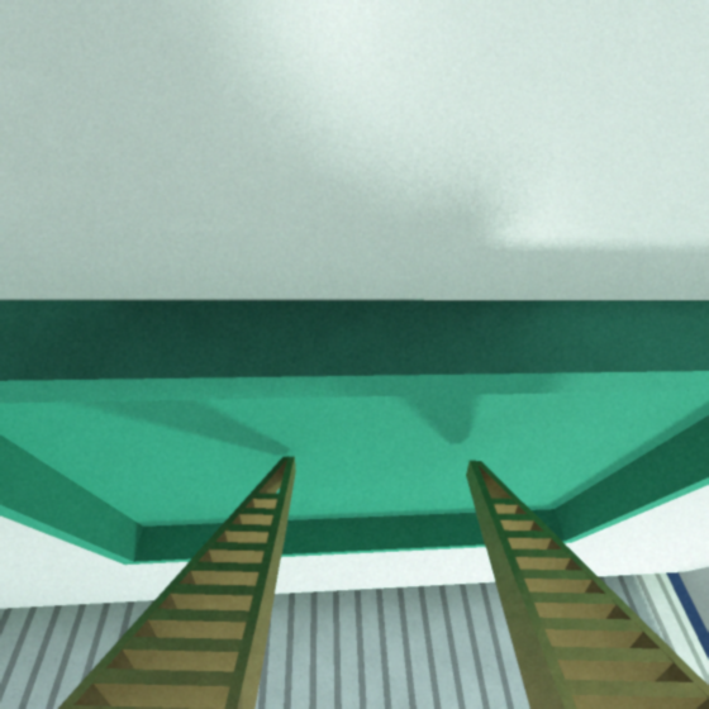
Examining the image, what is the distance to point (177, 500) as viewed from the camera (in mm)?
169

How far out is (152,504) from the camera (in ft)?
0.562

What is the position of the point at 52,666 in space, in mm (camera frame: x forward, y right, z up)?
(481, -387, -400)

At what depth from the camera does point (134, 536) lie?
190 millimetres

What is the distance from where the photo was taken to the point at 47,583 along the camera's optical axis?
0.339 m

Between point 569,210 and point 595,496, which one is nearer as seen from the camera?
point 569,210

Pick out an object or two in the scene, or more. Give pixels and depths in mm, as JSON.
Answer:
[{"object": "tray", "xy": [345, 447], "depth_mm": 133}]

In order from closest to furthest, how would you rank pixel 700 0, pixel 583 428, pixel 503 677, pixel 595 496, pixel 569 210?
pixel 700 0, pixel 569 210, pixel 583 428, pixel 595 496, pixel 503 677

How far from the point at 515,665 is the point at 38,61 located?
0.707 metres

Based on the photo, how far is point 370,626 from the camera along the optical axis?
0.530 meters

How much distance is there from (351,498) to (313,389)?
0.125 m

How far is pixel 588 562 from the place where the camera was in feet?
1.381

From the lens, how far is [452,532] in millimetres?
205

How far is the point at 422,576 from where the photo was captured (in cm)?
44.0

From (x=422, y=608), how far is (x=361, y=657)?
106 millimetres

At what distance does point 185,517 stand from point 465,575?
388 mm

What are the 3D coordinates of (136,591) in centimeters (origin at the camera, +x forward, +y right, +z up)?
(41.5, -24.1, -26.2)

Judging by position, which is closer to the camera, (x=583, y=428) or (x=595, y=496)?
(x=583, y=428)
